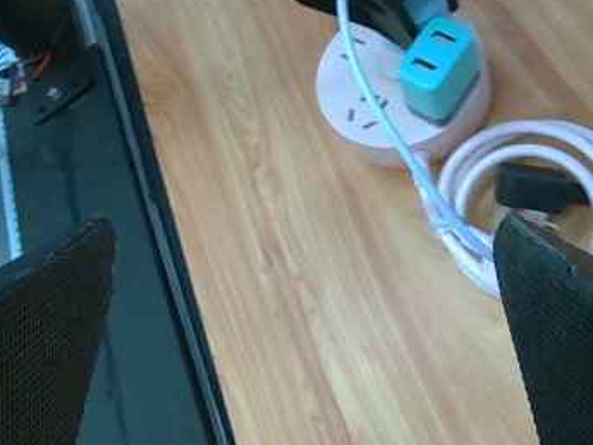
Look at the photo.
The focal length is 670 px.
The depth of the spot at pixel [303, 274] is 42 cm.
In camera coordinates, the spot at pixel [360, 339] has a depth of 39 cm.
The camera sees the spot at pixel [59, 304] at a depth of 12 cm.
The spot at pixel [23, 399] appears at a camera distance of 11 cm.
